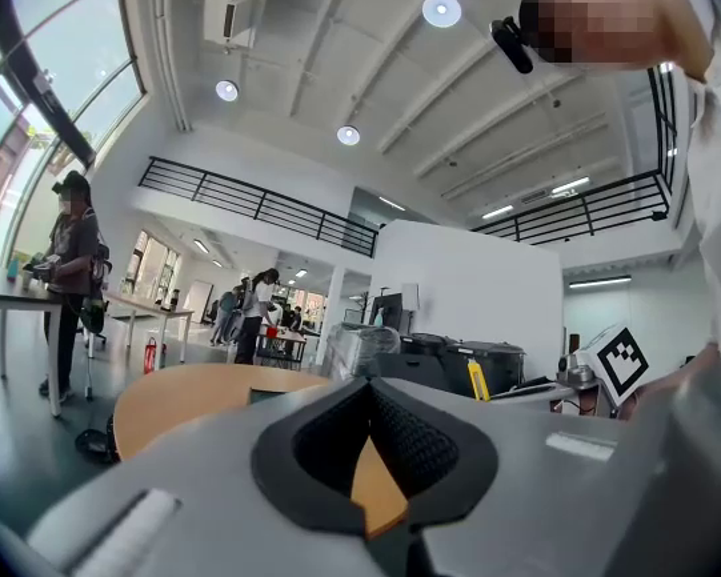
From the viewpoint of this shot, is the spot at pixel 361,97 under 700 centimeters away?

Yes

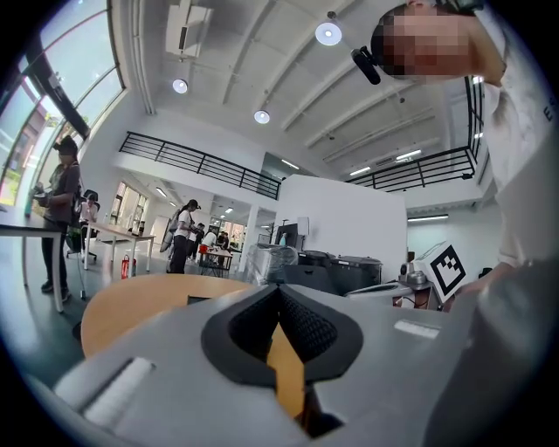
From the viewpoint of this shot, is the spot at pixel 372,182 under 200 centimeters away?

No

